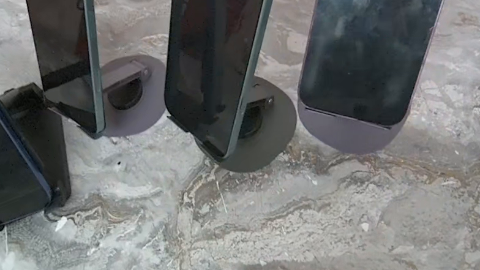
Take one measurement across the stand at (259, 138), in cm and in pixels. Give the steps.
True size ≈ 7.5 cm
Edges: (245, 172), (281, 89)
Apparent size = √((281 - 245)² + (172 - 89)²) = 90 px
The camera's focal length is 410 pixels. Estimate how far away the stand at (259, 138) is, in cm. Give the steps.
Depth = focal length × true size / apparent size = 410 × 7.5 / 90 = 34.2 cm
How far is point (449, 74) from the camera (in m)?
0.327
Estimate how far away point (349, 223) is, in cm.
29.5
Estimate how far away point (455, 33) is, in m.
0.341
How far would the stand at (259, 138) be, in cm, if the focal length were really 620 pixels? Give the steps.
Depth = focal length × true size / apparent size = 620 × 7.5 / 90 = 51.7 cm
